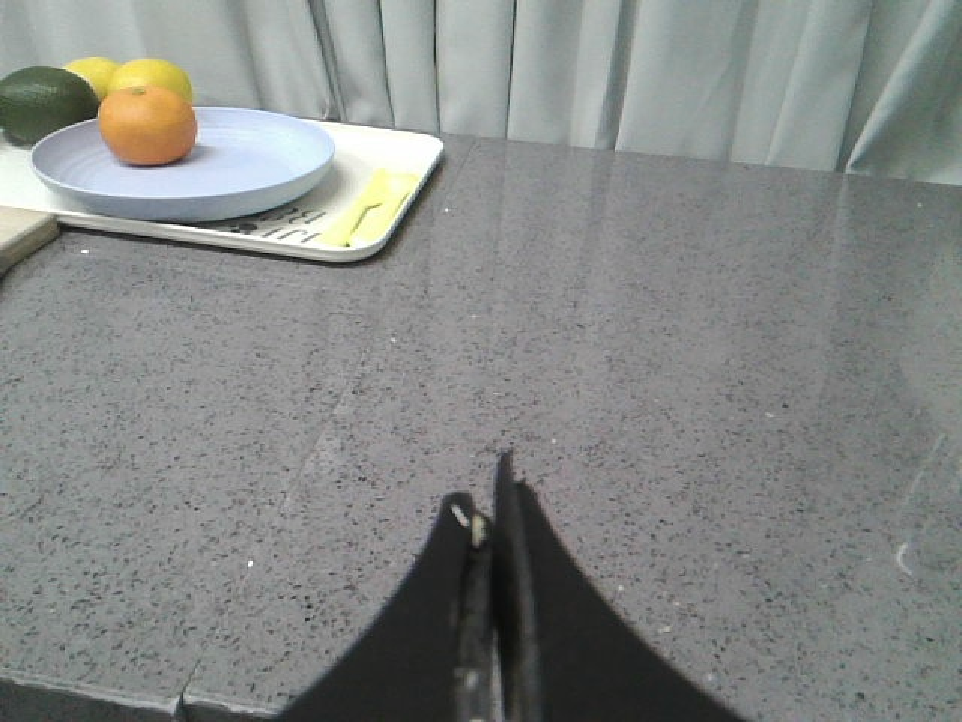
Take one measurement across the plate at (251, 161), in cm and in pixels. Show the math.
Physical size ≈ 21.4 cm
Edge pixels: (43, 182), (335, 149)
Size in pixels = √((335 - 43)² + (182 - 149)²) = 294 px
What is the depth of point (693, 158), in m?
0.759
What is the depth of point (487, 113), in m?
0.774
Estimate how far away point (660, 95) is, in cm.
73.4
